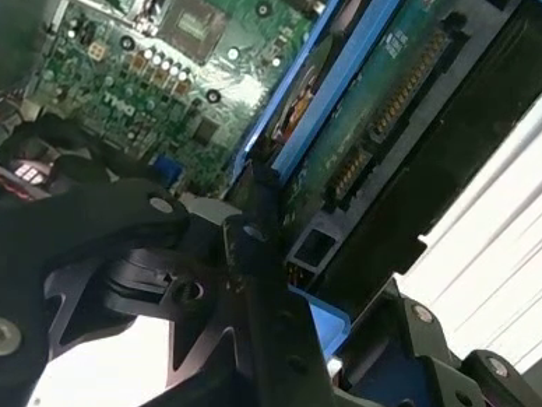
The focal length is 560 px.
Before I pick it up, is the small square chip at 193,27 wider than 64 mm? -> nope
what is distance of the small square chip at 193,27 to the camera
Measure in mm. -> approx. 407 mm
